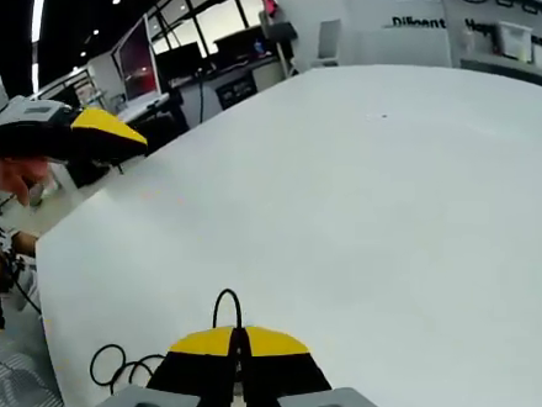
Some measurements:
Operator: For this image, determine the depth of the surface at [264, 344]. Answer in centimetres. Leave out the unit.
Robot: 8.7
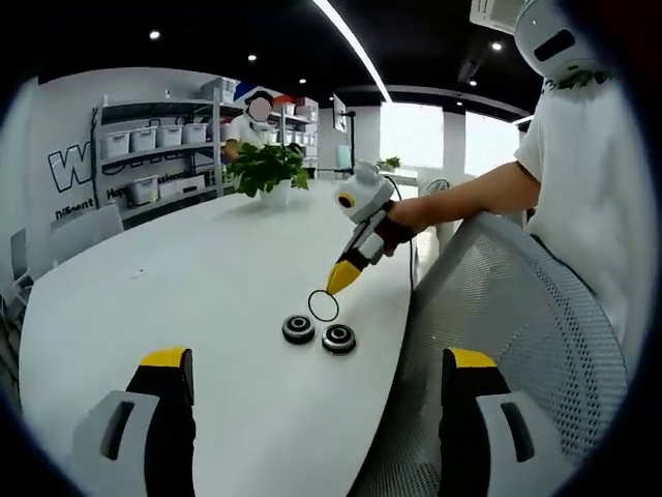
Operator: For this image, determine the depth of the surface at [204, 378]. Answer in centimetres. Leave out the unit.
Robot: 20.0
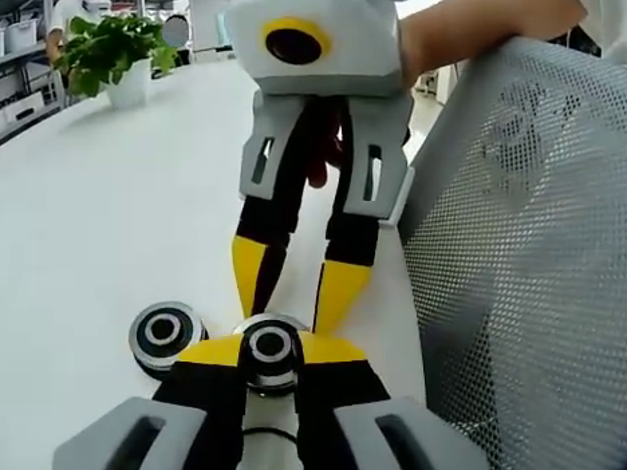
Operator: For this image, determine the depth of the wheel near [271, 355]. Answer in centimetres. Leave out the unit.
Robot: 12.2
